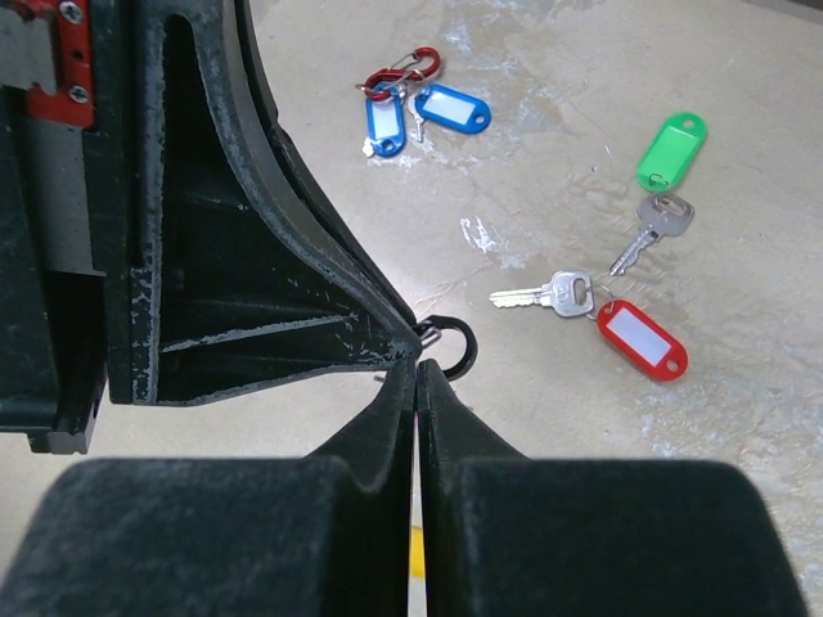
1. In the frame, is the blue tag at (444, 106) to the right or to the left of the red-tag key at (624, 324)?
left
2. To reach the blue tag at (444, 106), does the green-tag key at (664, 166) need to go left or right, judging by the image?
left
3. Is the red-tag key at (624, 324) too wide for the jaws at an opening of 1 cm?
yes
